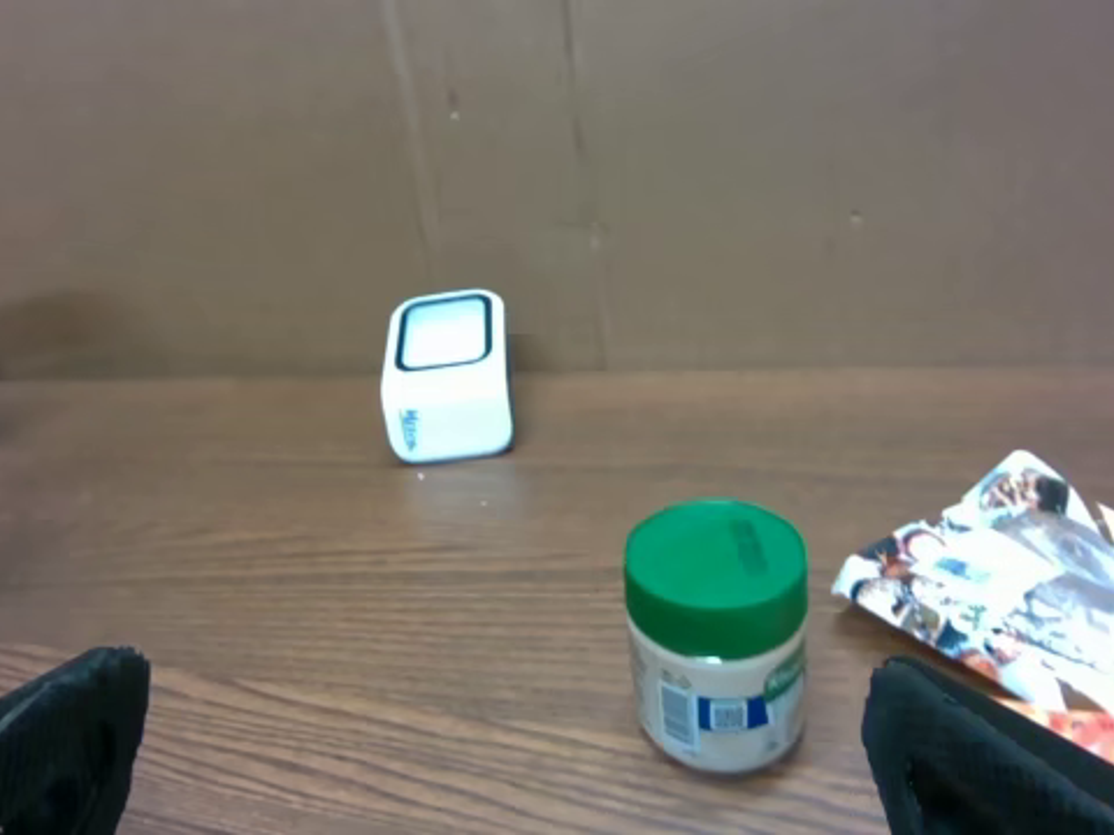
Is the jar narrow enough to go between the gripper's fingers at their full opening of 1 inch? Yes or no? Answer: no
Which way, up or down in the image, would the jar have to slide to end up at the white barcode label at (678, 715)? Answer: down
